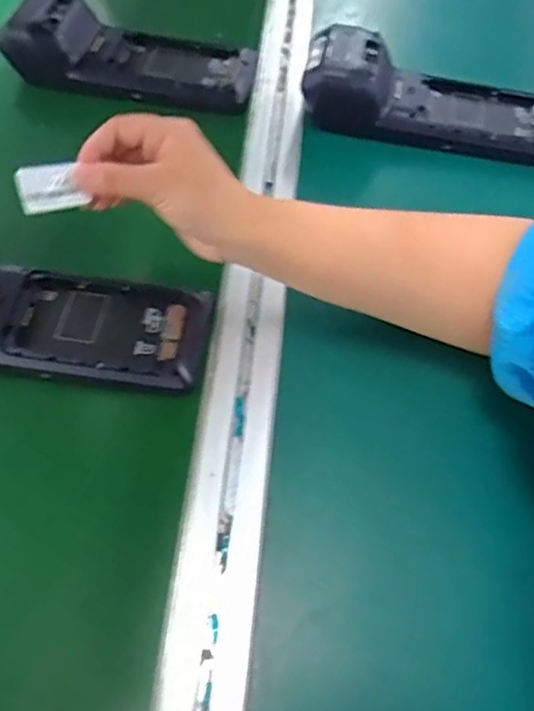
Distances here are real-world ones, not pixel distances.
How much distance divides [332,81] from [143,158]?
19.5 cm

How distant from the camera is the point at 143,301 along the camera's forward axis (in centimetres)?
42.7

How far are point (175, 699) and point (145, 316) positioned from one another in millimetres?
235

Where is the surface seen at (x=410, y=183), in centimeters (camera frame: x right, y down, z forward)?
(12.5, -14.9, 54.5)

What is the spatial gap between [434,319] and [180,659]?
0.825ft

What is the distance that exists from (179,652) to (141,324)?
0.21 m

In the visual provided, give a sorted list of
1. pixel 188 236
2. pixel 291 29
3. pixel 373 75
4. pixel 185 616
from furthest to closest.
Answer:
pixel 291 29 → pixel 373 75 → pixel 188 236 → pixel 185 616

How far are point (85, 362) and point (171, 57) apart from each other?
33.8cm

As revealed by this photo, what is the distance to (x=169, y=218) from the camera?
372 mm

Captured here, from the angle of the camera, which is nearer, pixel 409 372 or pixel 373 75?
pixel 409 372

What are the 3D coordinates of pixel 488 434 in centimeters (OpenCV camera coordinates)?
(13.9, 5.0, 39.0)

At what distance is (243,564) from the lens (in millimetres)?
347

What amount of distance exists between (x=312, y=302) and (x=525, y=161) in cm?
24.9

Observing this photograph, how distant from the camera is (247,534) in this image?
355 mm

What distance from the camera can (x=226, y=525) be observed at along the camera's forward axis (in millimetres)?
363

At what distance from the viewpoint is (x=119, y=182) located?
36.7 cm

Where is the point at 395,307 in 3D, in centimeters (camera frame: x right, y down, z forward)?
(8.2, -3.1, 39.7)

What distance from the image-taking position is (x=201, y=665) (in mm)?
324

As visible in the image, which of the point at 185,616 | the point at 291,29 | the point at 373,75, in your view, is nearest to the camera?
the point at 185,616

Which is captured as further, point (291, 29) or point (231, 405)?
point (291, 29)

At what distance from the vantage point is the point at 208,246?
385 mm

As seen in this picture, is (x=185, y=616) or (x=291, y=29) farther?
(x=291, y=29)

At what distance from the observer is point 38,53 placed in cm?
53.8
